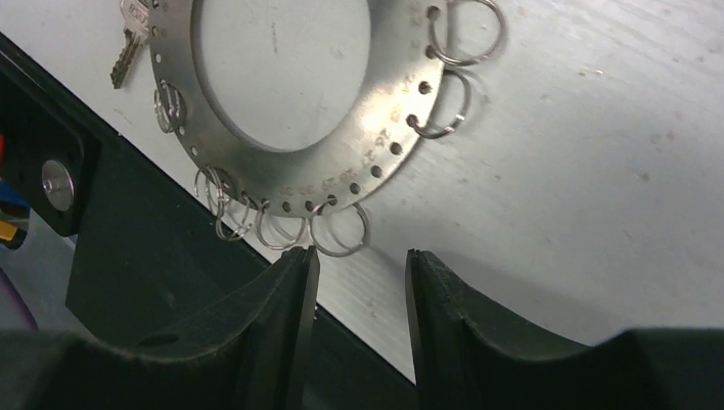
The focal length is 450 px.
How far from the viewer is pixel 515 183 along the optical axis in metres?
0.142

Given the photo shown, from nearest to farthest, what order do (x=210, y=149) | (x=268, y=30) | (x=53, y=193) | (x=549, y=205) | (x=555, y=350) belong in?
(x=555, y=350) < (x=549, y=205) < (x=268, y=30) < (x=210, y=149) < (x=53, y=193)

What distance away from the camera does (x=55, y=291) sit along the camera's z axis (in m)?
0.296

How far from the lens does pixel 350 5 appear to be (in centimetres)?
15.6

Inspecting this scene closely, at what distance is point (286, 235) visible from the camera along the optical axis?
19.2 centimetres

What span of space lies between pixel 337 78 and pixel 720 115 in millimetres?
117

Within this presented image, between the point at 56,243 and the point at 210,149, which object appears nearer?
the point at 210,149

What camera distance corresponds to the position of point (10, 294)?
31.7 cm

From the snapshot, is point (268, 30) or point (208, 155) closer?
point (268, 30)

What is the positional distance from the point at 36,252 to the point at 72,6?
0.165 m

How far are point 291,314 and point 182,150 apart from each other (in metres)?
0.133

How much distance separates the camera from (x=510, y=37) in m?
0.133

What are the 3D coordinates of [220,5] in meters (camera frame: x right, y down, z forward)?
(-0.059, -0.083, 0.183)

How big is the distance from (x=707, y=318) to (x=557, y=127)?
0.069 m

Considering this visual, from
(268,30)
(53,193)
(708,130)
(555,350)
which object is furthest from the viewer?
(53,193)

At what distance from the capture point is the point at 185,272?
227 millimetres

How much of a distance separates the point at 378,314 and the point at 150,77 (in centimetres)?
15.5

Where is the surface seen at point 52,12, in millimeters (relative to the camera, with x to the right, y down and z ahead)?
(-167, -104, 238)

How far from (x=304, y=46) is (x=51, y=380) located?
155 mm

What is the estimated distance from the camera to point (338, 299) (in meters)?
0.186

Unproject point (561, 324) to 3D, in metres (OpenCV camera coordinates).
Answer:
(0.066, 0.039, 0.145)

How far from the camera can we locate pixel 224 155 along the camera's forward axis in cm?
19.6

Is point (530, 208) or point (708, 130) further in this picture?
point (530, 208)
